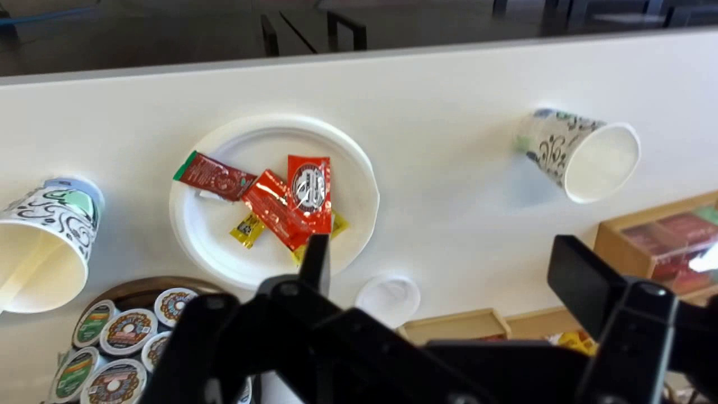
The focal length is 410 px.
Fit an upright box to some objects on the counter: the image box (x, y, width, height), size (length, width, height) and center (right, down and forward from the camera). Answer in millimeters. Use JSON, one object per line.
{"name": "white plastic lid", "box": [72, 300, 47, 48], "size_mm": [48, 15, 72], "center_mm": [-276, 117, 438]}
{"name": "patterned paper cup", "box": [516, 109, 125, 95], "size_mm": [85, 84, 111], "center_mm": [230, -62, 456]}

